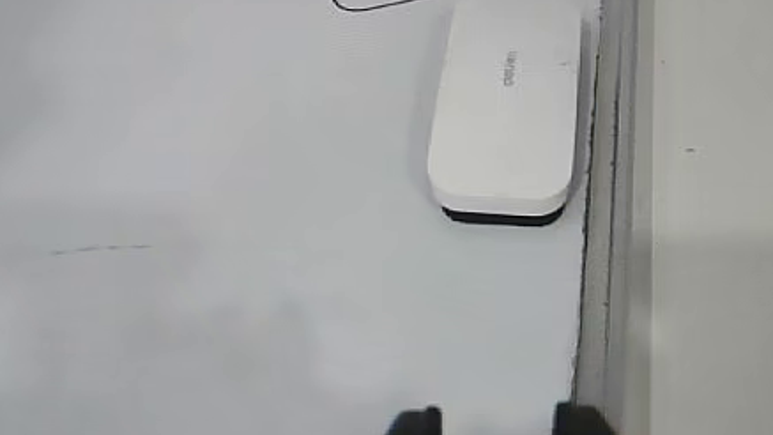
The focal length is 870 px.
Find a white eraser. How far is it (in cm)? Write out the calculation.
Location: (505, 124)
Opposite edges: (437, 105), (576, 113)
Size in pixels = sqrt((576 - 437)^2 + (113 - 105)^2) = 139 px
Physical size ≈ 6.3 cm
Distance = focal length * physical size / size in pixels = 870 * 6.3 / 139 = 39.4 cm
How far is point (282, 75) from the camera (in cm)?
43.5
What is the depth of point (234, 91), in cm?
42.9
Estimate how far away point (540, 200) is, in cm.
35.8
